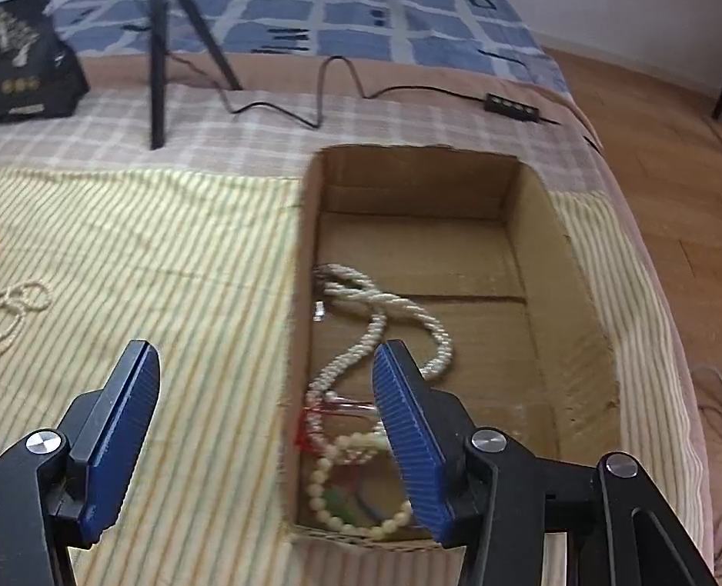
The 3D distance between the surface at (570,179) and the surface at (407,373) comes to 16.0 inches.
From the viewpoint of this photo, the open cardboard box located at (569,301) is 11.1 inches away.
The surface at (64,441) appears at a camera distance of 2.8 inches.
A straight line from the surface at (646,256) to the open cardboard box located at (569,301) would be 8.1 inches long.
